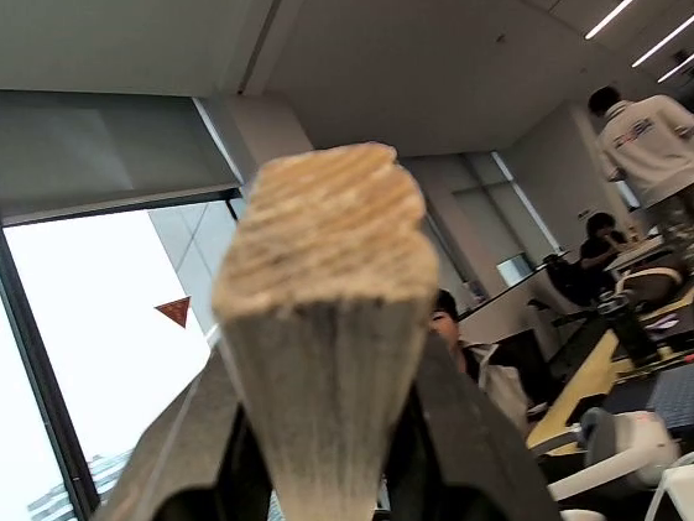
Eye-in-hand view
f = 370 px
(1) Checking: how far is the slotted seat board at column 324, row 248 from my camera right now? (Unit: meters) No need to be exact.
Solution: 0.06 m
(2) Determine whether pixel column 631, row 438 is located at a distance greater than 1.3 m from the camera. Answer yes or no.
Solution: no
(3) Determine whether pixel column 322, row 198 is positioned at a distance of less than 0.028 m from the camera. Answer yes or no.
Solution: no
